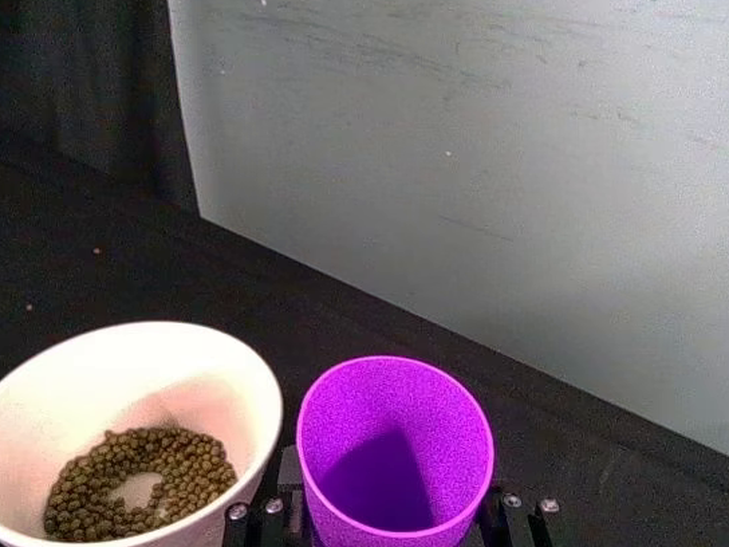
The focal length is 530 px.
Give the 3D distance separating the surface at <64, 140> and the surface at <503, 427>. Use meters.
~0.815m.
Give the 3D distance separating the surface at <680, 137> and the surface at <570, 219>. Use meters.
~0.146m.
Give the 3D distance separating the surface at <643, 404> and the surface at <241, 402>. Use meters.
~0.616m.
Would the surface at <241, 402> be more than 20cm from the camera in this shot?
Yes.
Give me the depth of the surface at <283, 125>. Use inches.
~32.8in.
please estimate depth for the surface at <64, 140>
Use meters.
~0.834m.
